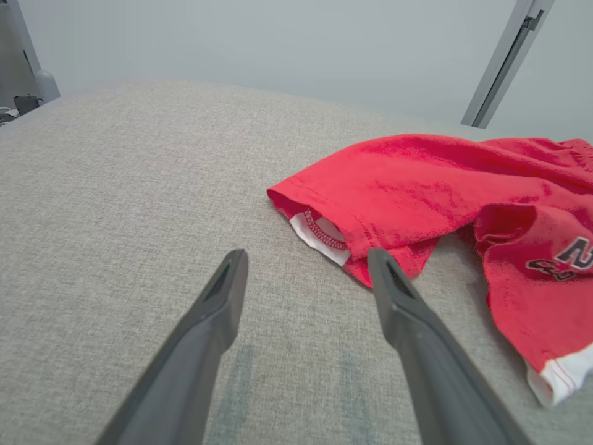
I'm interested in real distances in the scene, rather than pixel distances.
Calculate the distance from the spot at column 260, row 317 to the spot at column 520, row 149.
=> approx 26.6 centimetres
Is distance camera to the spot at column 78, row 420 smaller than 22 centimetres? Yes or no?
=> yes
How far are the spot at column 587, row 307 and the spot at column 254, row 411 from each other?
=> I get 18.6 centimetres.
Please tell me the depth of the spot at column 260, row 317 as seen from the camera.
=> About 15.0 centimetres from the camera.
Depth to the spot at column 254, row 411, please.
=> Close to 12.2 centimetres.
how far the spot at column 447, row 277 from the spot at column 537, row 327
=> Around 5.1 centimetres.
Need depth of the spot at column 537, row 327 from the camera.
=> About 14.6 centimetres from the camera.
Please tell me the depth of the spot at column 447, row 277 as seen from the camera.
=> The depth is 17.6 centimetres.
